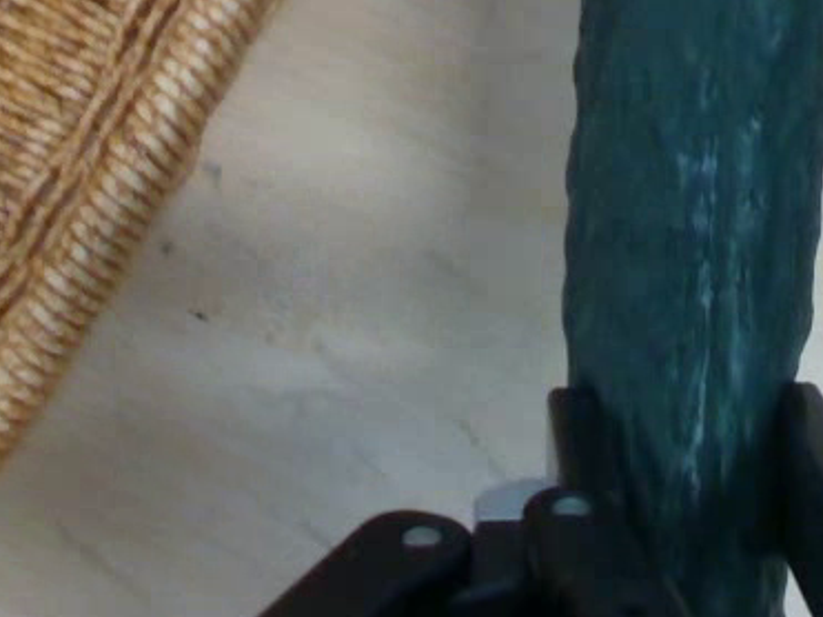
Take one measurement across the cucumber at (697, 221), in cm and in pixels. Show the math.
True size ≈ 3.5 cm
Edges: (569, 216), (820, 226)
Apparent size = √((820 - 569)² + (226 - 216)²) = 251 px
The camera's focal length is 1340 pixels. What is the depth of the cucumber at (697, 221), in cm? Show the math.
Distance = focal length · true size / apparent size = 1340 · 3.5 / 251 = 18.7 cm
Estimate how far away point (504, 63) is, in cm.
28.4
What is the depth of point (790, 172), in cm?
18.2
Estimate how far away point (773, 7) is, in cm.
18.1
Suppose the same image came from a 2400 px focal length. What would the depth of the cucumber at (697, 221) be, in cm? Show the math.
Distance = focal length · true size / apparent size = 2400 · 3.5 / 251 = 33.5 cm
